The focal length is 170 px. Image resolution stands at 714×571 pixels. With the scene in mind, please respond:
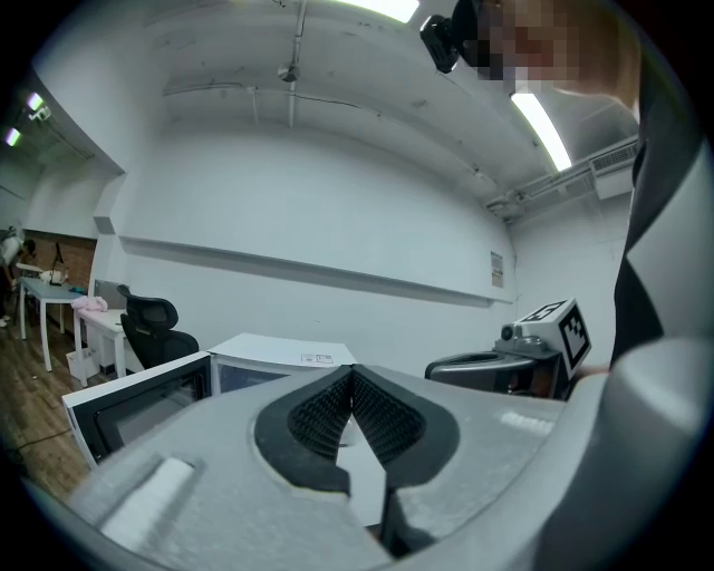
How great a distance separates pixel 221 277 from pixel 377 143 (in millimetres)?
2324

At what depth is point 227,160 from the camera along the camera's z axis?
4.145 feet

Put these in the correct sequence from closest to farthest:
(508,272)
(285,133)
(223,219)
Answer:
1. (223,219)
2. (285,133)
3. (508,272)

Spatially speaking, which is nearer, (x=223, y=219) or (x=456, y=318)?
(x=223, y=219)

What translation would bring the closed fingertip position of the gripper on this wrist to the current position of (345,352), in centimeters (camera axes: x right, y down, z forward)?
(-3.3, 20.2, 47.4)

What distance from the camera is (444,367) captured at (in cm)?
13.4

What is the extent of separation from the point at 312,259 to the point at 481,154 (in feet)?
8.75

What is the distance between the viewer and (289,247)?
141.0cm

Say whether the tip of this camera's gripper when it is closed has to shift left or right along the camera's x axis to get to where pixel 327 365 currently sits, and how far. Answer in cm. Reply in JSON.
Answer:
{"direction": "left", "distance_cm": 7.7}

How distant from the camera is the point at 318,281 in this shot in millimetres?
1580

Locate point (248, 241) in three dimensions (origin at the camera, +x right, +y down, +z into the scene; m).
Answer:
(-0.901, -0.359, 1.308)

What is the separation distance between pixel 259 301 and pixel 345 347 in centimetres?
110.4

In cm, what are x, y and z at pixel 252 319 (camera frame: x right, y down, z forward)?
(-89.7, 33.2, 137.7)

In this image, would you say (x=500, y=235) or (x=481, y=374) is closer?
(x=481, y=374)

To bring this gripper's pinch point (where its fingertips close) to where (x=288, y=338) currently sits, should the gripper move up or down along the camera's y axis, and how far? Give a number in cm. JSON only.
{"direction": "down", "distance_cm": 46.0}

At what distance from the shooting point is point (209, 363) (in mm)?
339

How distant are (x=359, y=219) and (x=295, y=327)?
1.22 m

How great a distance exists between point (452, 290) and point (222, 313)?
2.52 metres

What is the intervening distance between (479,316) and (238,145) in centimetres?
386.9

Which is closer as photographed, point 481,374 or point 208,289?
point 481,374

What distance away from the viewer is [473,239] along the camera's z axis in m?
2.18

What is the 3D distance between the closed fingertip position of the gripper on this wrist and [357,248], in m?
1.53

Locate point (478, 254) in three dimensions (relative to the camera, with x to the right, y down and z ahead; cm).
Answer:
(189.1, -42.2, 217.9)

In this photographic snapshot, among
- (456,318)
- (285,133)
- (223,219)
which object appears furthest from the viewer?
(456,318)

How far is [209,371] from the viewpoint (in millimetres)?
335

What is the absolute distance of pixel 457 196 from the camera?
217.2 centimetres

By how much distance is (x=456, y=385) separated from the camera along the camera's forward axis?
0.12 meters
